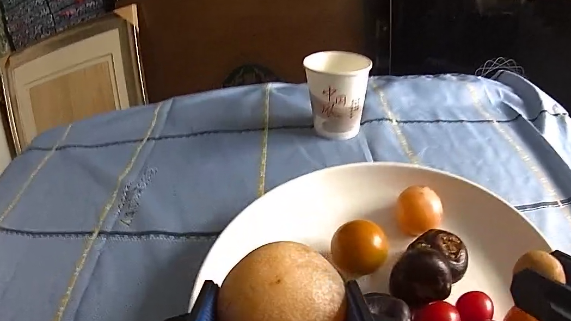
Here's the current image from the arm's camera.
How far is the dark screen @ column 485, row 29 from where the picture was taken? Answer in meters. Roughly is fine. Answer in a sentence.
The dark screen @ column 485, row 29 appears at a camera distance of 0.91 m.

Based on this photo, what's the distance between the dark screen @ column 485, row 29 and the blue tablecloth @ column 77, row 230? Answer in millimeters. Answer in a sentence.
Between the dark screen @ column 485, row 29 and the blue tablecloth @ column 77, row 230, the distance is 1306 mm.

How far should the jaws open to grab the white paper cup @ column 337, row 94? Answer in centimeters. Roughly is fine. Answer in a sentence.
The white paper cup @ column 337, row 94 has a width of 6 cm.

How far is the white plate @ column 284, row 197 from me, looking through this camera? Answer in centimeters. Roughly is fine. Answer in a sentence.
The estimated depth of the white plate @ column 284, row 197 from the camera is 25 cm.

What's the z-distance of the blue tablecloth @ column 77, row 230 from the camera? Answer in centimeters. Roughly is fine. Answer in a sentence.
Relative to the camera, the blue tablecloth @ column 77, row 230 sits at a depth of 29 cm.

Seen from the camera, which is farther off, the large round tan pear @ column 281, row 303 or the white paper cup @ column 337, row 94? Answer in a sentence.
Of the large round tan pear @ column 281, row 303 and the white paper cup @ column 337, row 94, the camera is farther from the white paper cup.

